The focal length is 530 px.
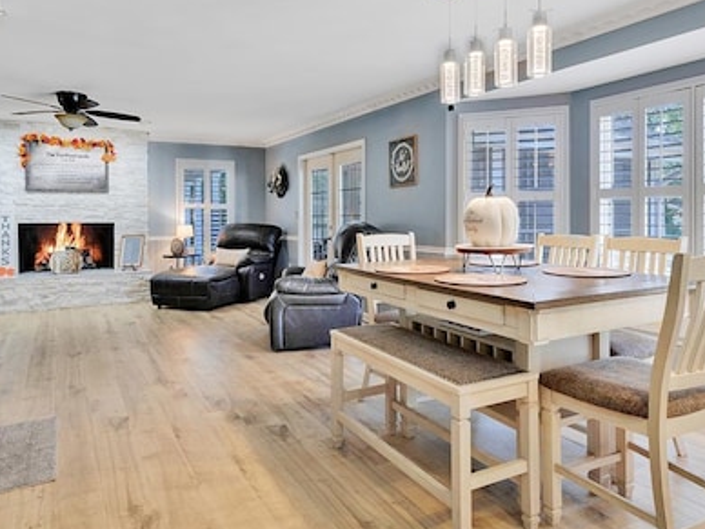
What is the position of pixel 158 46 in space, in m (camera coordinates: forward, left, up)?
(3.80, 1.43, 1.62)

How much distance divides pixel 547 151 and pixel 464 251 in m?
2.48

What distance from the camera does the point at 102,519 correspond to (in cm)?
213

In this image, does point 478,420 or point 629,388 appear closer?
point 629,388

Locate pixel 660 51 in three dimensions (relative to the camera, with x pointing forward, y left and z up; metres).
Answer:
(3.13, -1.91, 1.32)

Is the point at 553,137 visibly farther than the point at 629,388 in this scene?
Yes

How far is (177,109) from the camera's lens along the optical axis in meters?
6.07

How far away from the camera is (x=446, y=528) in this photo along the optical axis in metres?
2.03

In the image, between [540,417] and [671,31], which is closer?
[540,417]

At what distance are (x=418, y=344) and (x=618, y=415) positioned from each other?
0.84 meters

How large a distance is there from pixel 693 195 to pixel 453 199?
194 cm

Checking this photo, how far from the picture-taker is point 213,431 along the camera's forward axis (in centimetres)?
292

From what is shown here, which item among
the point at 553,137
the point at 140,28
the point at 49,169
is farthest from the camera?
the point at 49,169

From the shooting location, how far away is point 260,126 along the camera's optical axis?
722 cm

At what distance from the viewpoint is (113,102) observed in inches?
226

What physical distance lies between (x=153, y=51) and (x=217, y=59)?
473 mm

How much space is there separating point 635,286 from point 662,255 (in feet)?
2.66

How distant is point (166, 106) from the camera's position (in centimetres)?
589

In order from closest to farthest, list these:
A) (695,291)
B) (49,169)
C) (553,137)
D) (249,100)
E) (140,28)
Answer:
(695,291) < (140,28) < (553,137) < (249,100) < (49,169)

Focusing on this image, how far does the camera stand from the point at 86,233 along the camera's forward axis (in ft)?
24.3

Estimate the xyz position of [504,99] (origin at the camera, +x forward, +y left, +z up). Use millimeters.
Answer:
(4555, -1354, 1479)

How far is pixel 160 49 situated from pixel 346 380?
2.82m

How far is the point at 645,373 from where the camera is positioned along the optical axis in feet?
6.20
